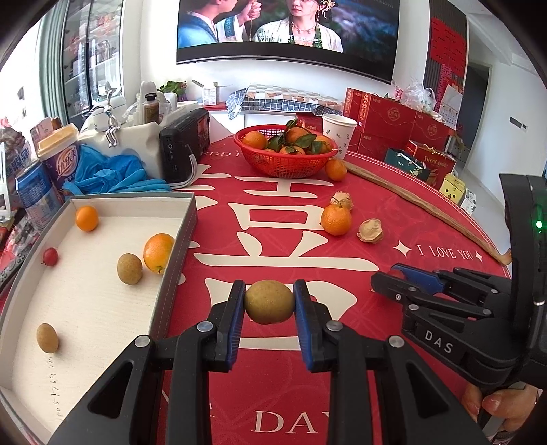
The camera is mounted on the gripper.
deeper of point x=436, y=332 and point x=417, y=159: point x=417, y=159
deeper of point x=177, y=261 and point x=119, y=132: point x=119, y=132
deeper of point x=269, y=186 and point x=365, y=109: point x=365, y=109
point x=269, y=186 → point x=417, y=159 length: 1382mm
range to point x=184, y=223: 180mm
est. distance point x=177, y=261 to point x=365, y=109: 1470mm
